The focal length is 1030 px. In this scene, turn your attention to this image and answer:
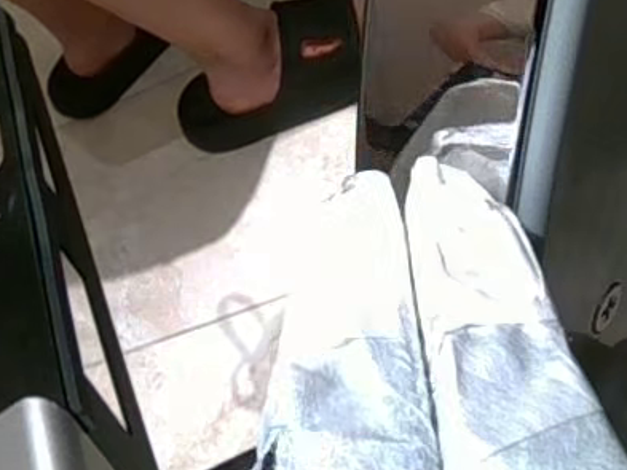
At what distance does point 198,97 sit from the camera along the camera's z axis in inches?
50.25

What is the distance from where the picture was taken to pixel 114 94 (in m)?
1.383

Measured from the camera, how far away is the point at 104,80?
1.362m

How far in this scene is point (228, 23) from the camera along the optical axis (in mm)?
1162

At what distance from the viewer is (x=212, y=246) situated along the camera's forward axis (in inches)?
48.02

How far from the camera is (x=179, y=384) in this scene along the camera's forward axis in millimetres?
1154

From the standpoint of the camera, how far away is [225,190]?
1.251m

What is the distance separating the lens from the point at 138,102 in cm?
138.7
